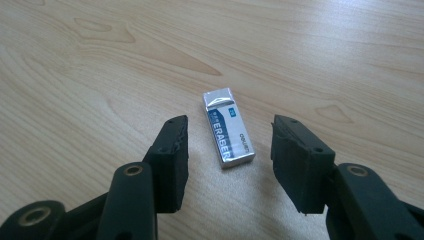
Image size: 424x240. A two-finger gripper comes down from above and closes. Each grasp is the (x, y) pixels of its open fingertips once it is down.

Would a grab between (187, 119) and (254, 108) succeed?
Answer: Yes

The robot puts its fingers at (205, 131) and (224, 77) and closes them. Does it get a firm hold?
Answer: No

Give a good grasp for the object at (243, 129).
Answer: [[191, 138], [258, 119]]

